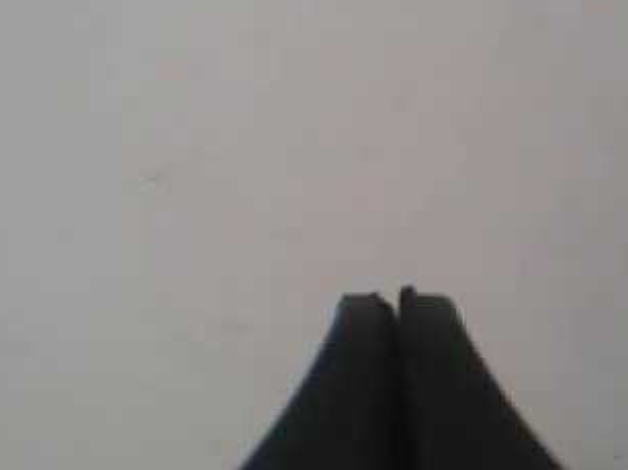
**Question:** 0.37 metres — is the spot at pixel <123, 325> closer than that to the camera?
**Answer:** yes

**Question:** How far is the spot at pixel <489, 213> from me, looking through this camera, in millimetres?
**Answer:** 301 millimetres

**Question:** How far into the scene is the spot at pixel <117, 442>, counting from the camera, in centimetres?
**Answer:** 26.4 centimetres

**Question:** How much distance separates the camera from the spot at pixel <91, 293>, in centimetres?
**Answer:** 29.8 centimetres

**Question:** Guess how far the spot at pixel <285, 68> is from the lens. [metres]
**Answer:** 0.359 metres

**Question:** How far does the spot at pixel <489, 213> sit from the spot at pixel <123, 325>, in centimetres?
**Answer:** 11.0 centimetres

